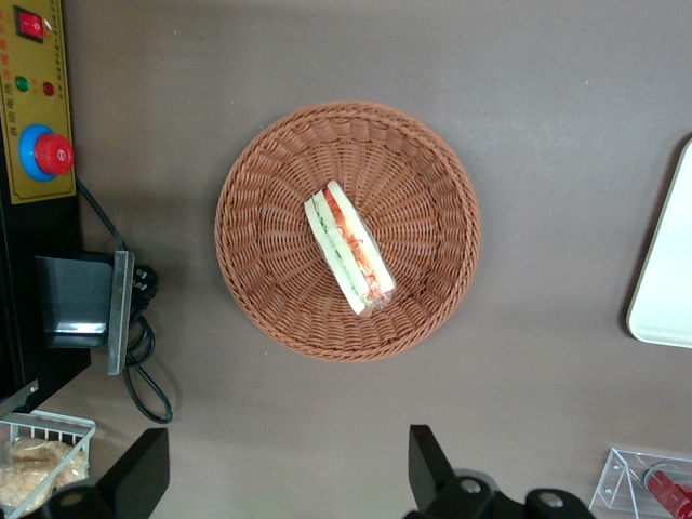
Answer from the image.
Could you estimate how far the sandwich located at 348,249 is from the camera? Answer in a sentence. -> The z-distance from the camera to the sandwich located at 348,249 is 0.426 m.
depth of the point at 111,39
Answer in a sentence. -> Looking through the camera, the point at 111,39 is about 0.471 m away.
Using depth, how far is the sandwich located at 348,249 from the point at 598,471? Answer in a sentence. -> The sandwich located at 348,249 and the point at 598,471 are 0.510 m apart.
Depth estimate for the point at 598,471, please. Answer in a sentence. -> The depth of the point at 598,471 is 0.602 m.
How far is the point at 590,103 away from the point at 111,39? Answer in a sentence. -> A string stretched from the point at 590,103 to the point at 111,39 would measure 0.546 m.
